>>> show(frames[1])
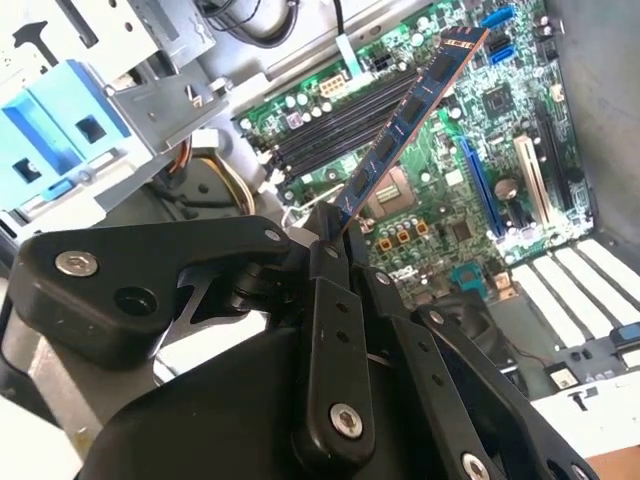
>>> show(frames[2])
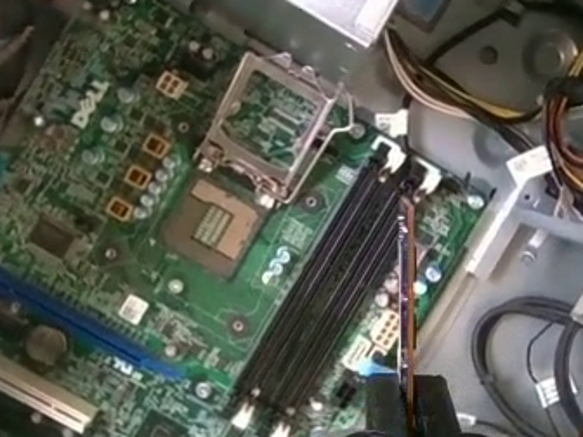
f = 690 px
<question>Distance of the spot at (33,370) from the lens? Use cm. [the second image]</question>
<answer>36.6</answer>
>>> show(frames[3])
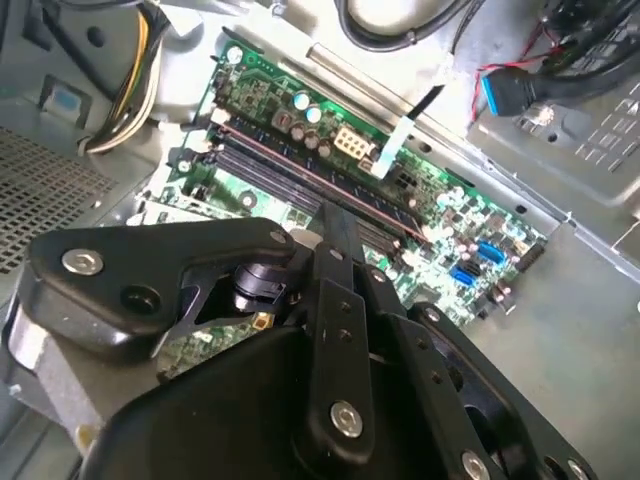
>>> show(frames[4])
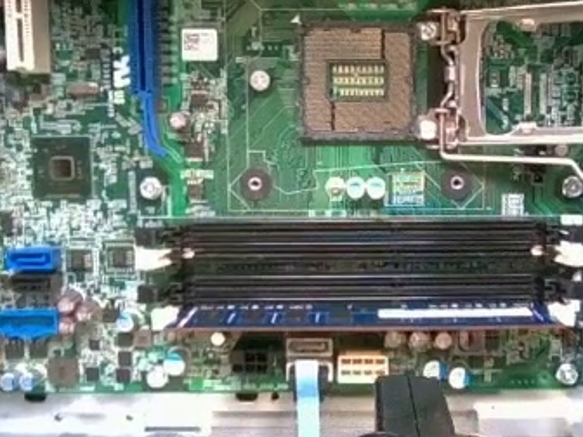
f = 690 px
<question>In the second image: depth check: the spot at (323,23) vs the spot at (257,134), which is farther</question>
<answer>spot at (257,134)</answer>
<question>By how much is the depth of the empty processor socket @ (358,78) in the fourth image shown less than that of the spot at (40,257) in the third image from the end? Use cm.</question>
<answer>11.4</answer>
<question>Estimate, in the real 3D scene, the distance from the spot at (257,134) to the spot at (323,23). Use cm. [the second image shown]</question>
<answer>14.6</answer>
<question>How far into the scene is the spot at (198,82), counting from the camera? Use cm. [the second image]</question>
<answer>35.0</answer>
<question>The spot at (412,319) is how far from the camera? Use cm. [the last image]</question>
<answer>23.3</answer>
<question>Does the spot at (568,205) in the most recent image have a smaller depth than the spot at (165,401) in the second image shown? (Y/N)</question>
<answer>Y</answer>
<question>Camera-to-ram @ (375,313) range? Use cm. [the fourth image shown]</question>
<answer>24.1</answer>
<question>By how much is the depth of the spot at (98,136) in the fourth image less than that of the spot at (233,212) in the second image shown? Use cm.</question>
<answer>9.3</answer>
